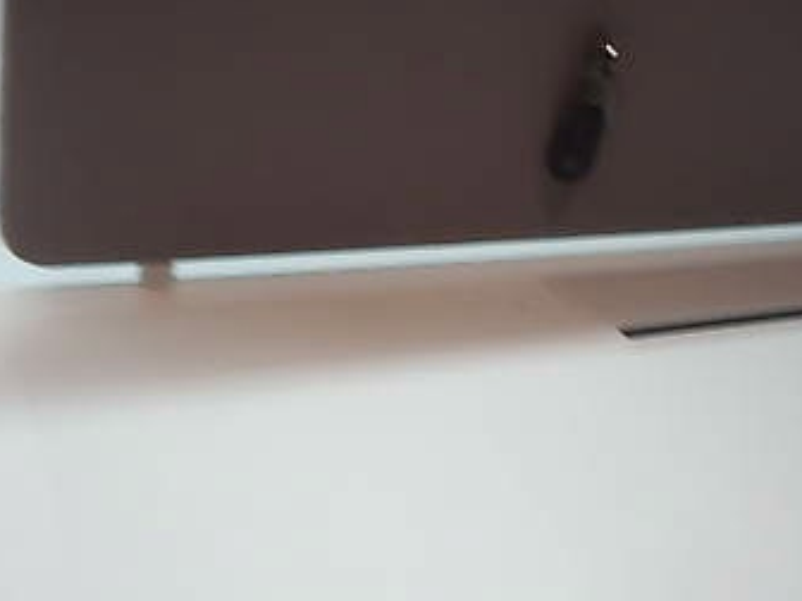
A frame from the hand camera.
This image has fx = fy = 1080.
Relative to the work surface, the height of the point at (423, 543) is 0.0 cm.
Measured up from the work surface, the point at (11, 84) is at 14.3 cm.
